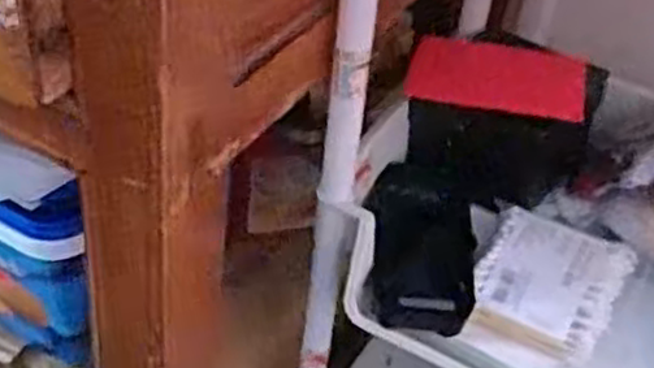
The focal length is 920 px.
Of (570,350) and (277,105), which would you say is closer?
(277,105)

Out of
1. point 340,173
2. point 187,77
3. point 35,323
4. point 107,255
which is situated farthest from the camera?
point 35,323

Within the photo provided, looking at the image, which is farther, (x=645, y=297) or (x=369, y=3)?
(x=645, y=297)

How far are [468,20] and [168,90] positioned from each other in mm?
300

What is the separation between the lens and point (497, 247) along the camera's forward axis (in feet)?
1.614

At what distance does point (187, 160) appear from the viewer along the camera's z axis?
346mm

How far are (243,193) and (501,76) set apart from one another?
0.251 metres

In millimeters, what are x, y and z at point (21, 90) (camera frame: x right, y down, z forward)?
(-107, -33, 317)

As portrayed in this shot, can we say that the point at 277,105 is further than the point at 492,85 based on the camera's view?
No

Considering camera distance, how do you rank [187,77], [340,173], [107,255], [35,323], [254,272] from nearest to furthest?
1. [187,77]
2. [107,255]
3. [340,173]
4. [35,323]
5. [254,272]

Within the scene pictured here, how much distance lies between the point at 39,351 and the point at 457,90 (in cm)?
32.5

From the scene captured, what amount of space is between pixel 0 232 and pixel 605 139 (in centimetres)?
36.2

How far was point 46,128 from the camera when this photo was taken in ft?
1.147

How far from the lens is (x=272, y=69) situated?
377 mm

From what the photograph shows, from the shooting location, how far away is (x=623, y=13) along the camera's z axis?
0.792 metres

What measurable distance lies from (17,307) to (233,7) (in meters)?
0.329

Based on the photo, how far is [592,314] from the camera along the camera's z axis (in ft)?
1.528

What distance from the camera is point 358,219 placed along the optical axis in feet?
1.523

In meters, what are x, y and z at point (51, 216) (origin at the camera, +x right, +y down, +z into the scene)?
(-0.157, 0.018, 0.517)

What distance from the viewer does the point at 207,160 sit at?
0.357 meters

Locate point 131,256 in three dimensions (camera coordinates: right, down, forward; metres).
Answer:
(-0.080, 0.030, 0.374)

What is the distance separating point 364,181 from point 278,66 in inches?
5.66

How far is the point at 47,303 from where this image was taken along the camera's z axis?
1.829 ft
